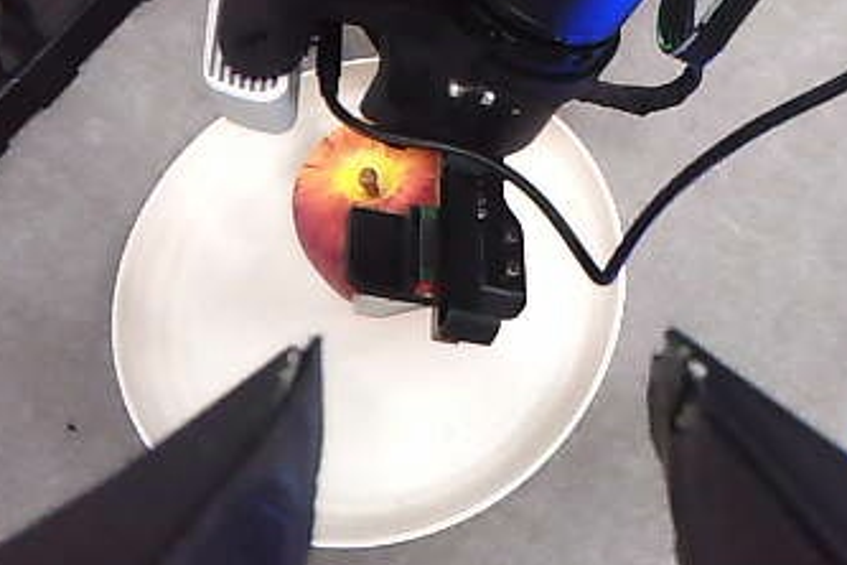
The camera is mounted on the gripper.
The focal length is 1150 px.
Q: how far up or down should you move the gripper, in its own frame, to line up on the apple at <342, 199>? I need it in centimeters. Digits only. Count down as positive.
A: 8.4
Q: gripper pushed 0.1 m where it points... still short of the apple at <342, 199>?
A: Yes
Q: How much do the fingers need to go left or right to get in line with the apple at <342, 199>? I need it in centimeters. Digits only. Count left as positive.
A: 5.0
